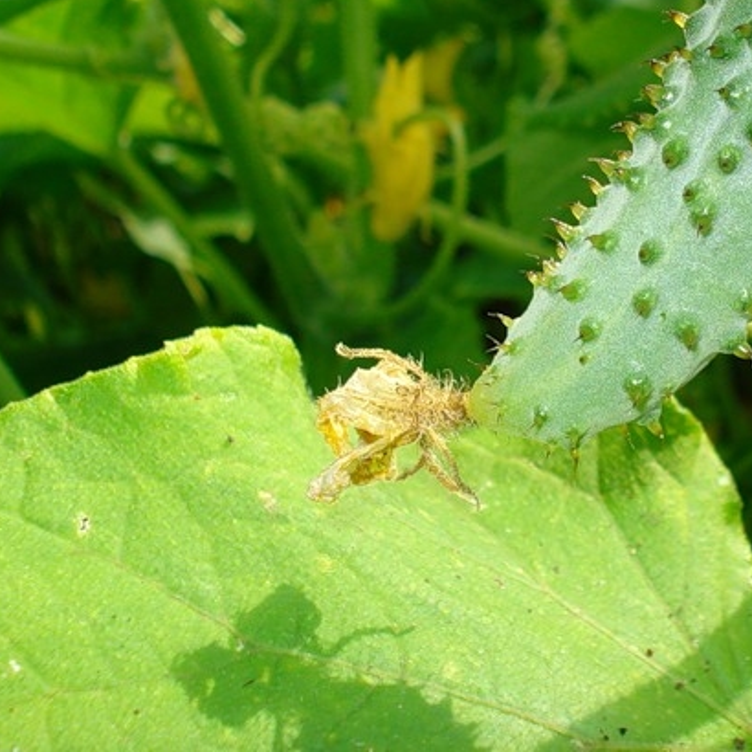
Question: Checking: how far is the yellow flower at pixel (398, 151) from my camera right now? Report lengths in inches. Use a full sentence.
Answer: The camera is separated from the yellow flower at pixel (398, 151) by 17.2 in.

Question: the depth at the spiky cucumber at pixel (738, 147)? Report lengths in inches. Use a full sentence.
Answer: The camera is separated from the spiky cucumber at pixel (738, 147) by 11.1 in.

Question: I'd like the distance from the camera to the surface at (252, 455). Report lengths in inches. Use a full sentence.
Answer: Relative to the camera, the surface at (252, 455) sits at a depth of 12.2 in.

Question: How much distance lies between the yellow flower at pixel (398, 151) and the spiky cucumber at pixel (738, 147), point to point? Report lengths in inches. Use a full sentence.
Answer: The actual distance between the yellow flower at pixel (398, 151) and the spiky cucumber at pixel (738, 147) is close to 6.4 in.

Question: What's the z-distance of the surface at (606, 571) from the camera? Report lengths in inches. Use a full sentence.
Answer: The surface at (606, 571) sits 12.6 in from the camera.

